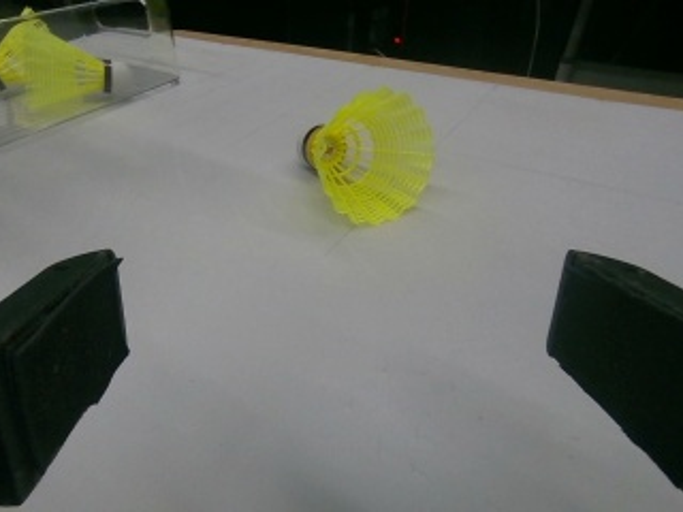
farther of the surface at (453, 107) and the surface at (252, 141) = the surface at (453, 107)
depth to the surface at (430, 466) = 140mm
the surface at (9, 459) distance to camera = 56mm
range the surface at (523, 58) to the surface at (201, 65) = 1339mm
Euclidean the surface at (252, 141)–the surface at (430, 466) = 241mm
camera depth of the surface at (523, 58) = 1508mm
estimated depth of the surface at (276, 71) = 441mm
